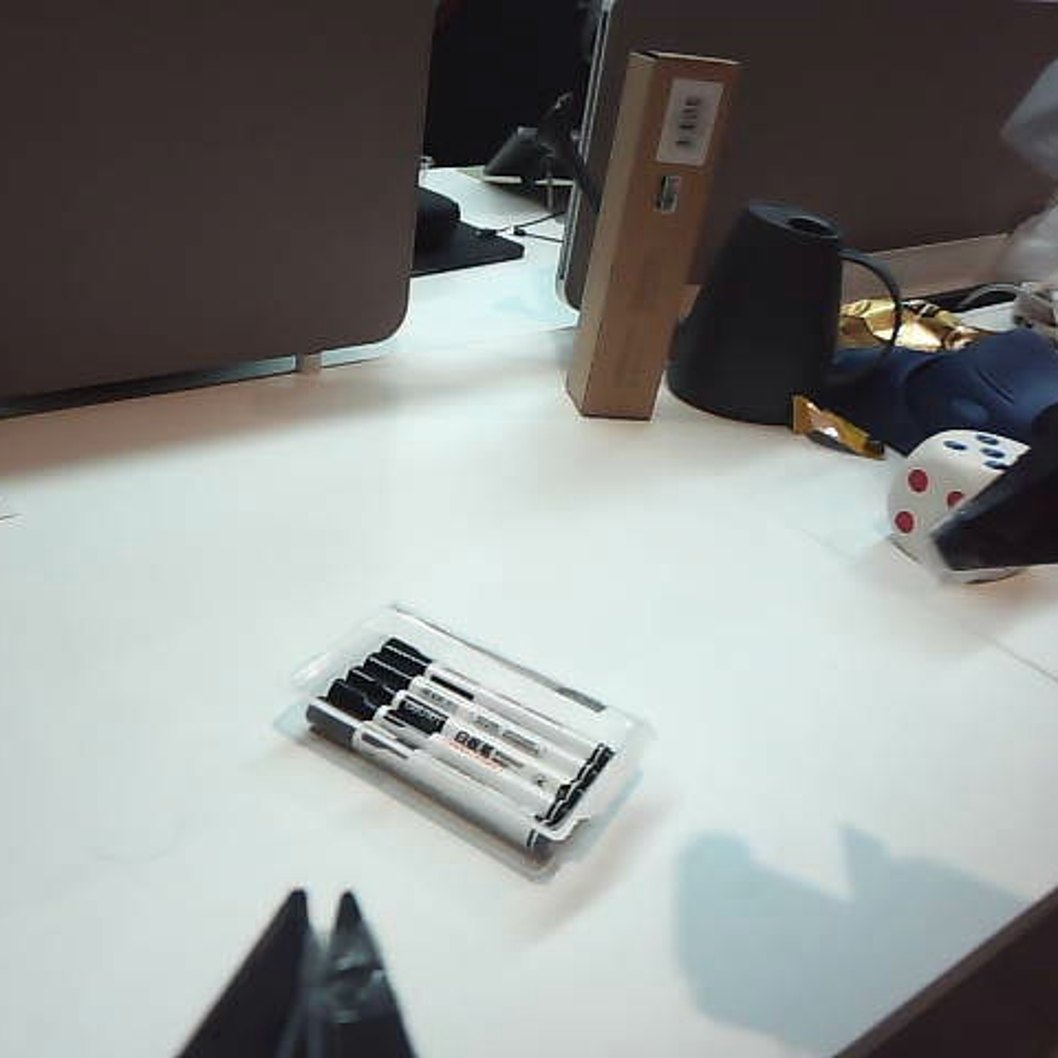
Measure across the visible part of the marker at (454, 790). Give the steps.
Physical size ≈ 14.1 cm
Endpoints: (310, 708), (547, 843)
Apparent size = √((547 − 310)² + (843 − 708)²) = 273 px
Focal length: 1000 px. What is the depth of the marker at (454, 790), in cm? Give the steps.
Distance from the camera = focal length × physical size / apparent size = 1000 × 14.1 / 273 = 51.6 cm
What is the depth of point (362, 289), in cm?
91.5
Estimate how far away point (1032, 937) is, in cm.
46.4
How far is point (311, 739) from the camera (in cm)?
52.8
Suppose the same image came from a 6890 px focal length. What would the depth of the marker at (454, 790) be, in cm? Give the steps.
Distance from the camera = focal length × physical size / apparent size = 6890 × 14.1 / 273 = 355.9 cm
